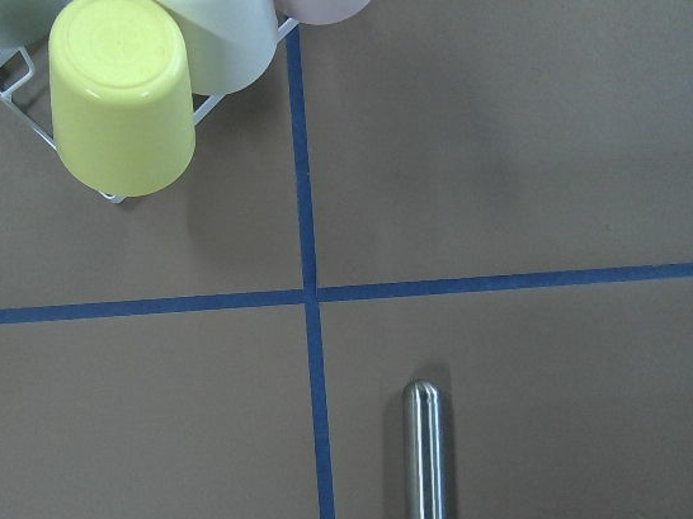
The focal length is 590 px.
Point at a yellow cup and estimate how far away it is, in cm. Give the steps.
Position in the image: (122, 105)
Opposite edges: (51, 99), (189, 87)
Size in pixels = √((189 − 51)² + (99 − 87)²) = 139 px
Real size ≈ 6.2 cm
Depth = focal length × real size ÷ size in pixels = 590 × 6.2 ÷ 139 = 26.3 cm
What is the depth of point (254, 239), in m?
0.40
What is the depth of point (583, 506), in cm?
38.4
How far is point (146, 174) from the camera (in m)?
0.30
